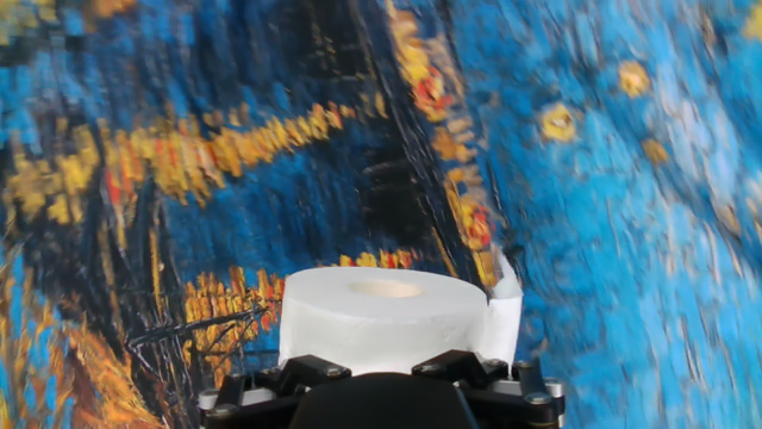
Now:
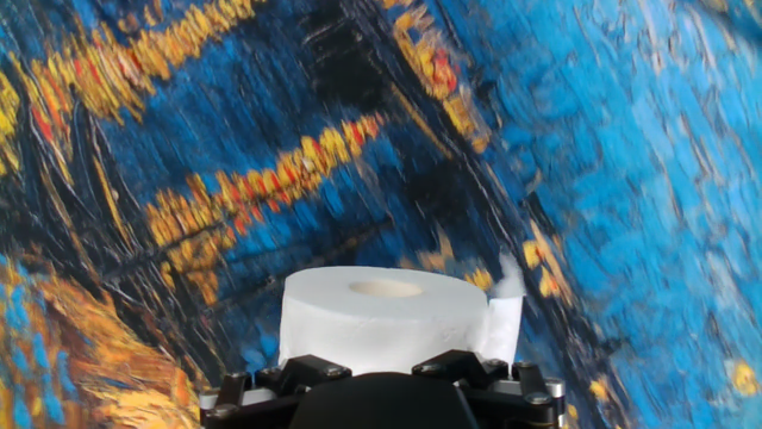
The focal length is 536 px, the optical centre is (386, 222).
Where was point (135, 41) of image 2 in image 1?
[216, 135]
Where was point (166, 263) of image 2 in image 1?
[189, 341]
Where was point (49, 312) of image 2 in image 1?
[69, 358]
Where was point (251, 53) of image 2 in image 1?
[316, 170]
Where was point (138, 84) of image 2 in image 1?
[210, 175]
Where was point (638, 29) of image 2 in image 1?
[659, 231]
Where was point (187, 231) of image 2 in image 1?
[216, 315]
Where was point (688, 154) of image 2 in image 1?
[681, 350]
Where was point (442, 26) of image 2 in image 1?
[487, 187]
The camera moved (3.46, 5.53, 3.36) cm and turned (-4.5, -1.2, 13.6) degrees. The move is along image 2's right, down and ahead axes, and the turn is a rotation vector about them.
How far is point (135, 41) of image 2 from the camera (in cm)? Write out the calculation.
In image 1: (216, 135)
Lens distortion: small
Corrected for the turn = (216, 135) rotated by (4.5, 1.2, -13.6) degrees = (205, 134)
Parallax in y = 134 − 41 = 93 px
Pixels from centre = 134 − 222 = -88 px
Depth = (focal length × move down − pixels from centre × move ahead) / parallax = (536 × 5.53 − (-88) × 3.36) / 93 = (2964.08 − (-295.68)) / 93 = 3259.76 / 93 = 35.1 cm
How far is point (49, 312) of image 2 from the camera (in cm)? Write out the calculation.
In image 1: (69, 358)
Lens distortion: small
Corrected for the turn = (69, 358) rotated by (4.5, 1.2, -13.6) degrees = (125, 380)
Parallax in x = 125 − 49 = 76 px
Pixels from centre = 125 − 386 = -261 px
Depth = (focal length × move right − pixels from centre × move ahead) / parallax = (536 × 3.46 − (-261) × 3.36) / 76 = (1854.56 − (-876.96)) / 76 = 2731.52 / 76 = 35.9 cm
